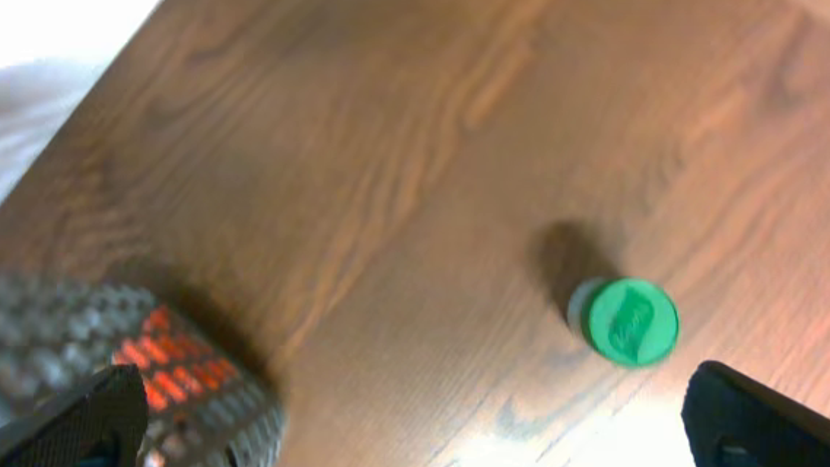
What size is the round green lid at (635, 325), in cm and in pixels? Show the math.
True size ≈ 6.6 cm
Edge pixels: (599, 289), (665, 355)
Size in pixels = √((665 − 599)² + (355 − 289)²) = 93 px
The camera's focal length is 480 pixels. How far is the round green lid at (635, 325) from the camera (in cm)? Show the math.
Distance from the camera = focal length × true size ÷ size in pixels = 480 × 6.6 ÷ 93 = 34.1 cm
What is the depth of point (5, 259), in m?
0.503
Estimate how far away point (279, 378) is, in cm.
46.1
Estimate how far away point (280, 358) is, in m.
0.462
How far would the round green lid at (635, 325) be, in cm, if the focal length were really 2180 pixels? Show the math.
Distance from the camera = focal length × true size ÷ size in pixels = 2180 × 6.6 ÷ 93 = 154.7 cm
